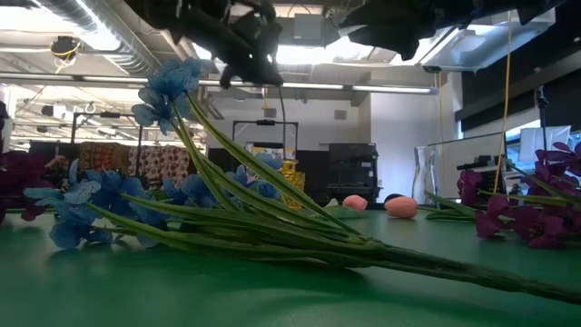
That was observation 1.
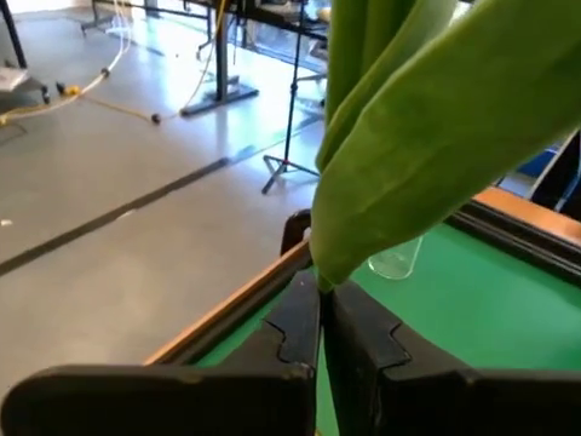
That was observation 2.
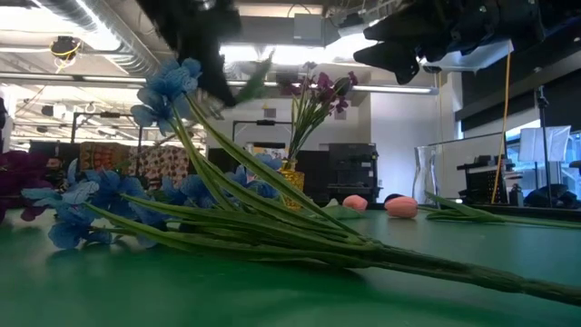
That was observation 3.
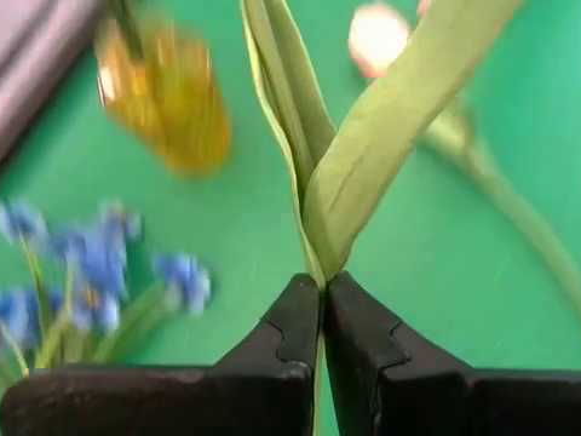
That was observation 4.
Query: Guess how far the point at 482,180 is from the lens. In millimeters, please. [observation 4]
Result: 279 millimeters
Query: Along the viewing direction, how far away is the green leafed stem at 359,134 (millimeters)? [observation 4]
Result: 101 millimeters
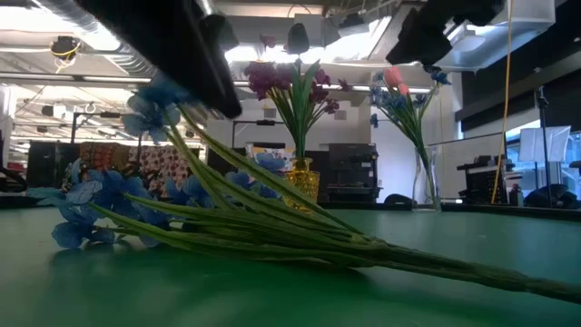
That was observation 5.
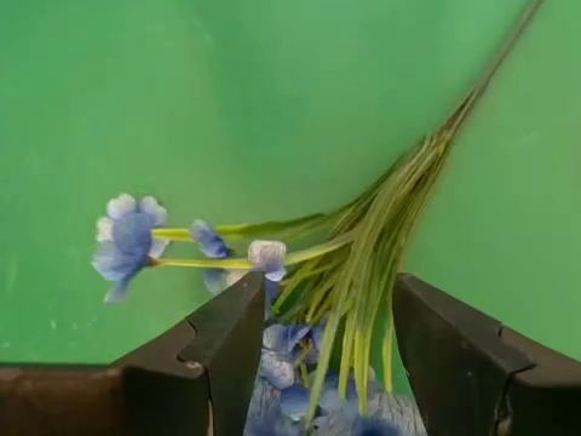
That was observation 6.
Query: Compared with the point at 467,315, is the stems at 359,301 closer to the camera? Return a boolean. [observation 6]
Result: false
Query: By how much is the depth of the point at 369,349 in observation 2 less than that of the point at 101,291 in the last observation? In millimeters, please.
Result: 145 millimeters
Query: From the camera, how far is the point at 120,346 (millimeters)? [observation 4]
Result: 267 millimeters
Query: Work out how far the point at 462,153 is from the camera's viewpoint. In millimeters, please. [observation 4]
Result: 281 millimeters
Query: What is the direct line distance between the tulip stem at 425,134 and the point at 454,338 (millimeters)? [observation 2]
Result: 414 millimeters
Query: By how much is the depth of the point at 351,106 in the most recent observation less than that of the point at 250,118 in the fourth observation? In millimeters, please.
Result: 91 millimeters
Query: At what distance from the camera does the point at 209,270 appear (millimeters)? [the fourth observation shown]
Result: 279 millimeters
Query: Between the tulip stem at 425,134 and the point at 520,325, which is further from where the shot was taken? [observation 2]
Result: the point at 520,325
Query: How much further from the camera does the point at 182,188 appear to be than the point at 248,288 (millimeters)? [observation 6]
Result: 129 millimeters
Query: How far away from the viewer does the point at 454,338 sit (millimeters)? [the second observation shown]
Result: 422 millimeters
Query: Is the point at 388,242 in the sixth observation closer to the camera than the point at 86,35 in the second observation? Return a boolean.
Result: true
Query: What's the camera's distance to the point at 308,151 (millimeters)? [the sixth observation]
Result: 221 millimeters
